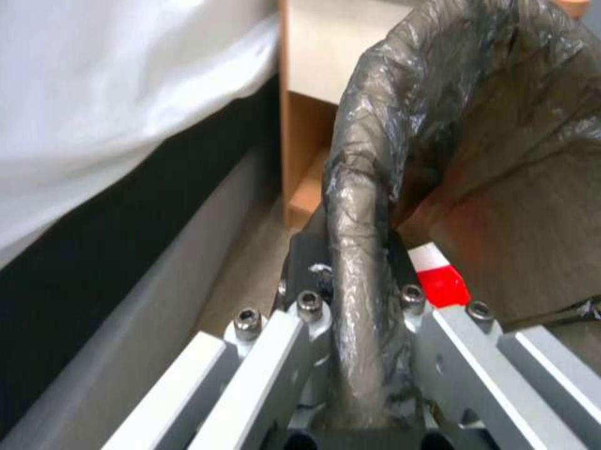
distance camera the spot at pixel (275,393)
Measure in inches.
~3.0 inches

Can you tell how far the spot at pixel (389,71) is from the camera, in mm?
~125 millimetres

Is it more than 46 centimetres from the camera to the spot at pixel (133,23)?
no

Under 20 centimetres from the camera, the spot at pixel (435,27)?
yes

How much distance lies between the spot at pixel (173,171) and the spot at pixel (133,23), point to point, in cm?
~15.4 centimetres

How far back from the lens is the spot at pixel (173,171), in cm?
~40.2 centimetres

